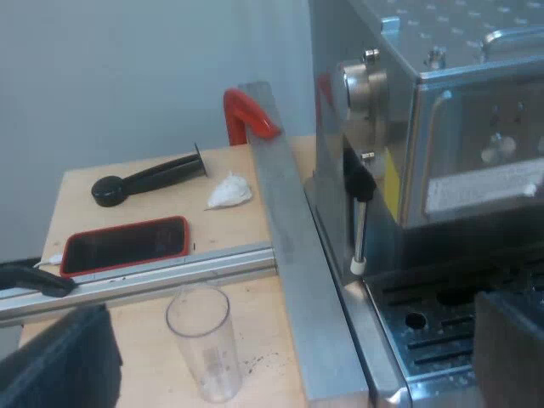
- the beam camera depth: 21 in
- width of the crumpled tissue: 2 in
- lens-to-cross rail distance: 23 in
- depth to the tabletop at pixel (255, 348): 20 in
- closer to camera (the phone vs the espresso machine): The espresso machine
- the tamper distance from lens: 28 in
